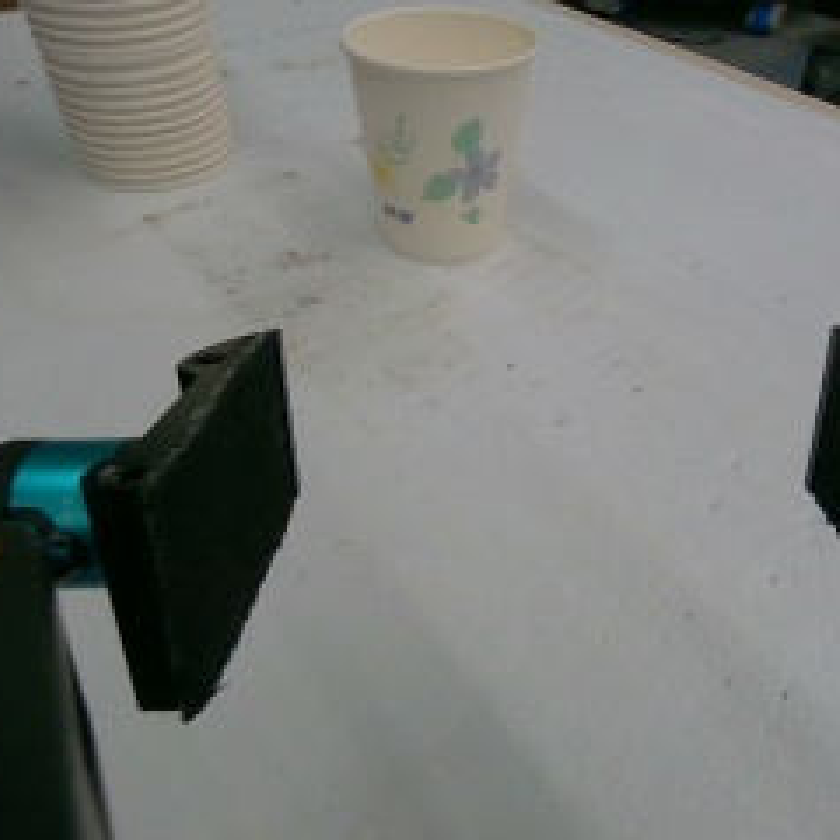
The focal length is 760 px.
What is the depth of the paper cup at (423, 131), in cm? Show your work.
Actual size ≈ 5.6 cm
Edge pixels: (363, 123), (515, 145)
Size in pixels = √((515 − 363)² + (145 − 123)²) = 154 px
Depth = focal length × actual size ÷ size in pixels = 760 × 5.6 ÷ 154 = 27.6 cm
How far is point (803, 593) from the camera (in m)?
0.201
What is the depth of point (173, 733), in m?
0.168
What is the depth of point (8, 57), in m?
0.456
